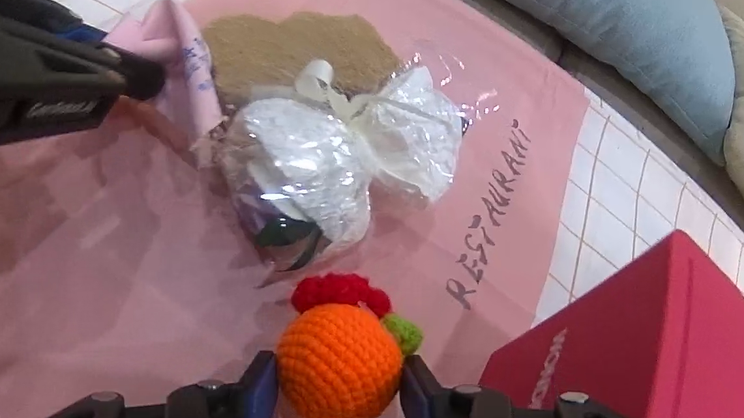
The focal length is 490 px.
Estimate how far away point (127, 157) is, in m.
0.219
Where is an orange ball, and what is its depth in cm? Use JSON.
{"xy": [339, 362], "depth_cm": 12.3}
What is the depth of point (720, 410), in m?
0.100
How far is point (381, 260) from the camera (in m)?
0.233
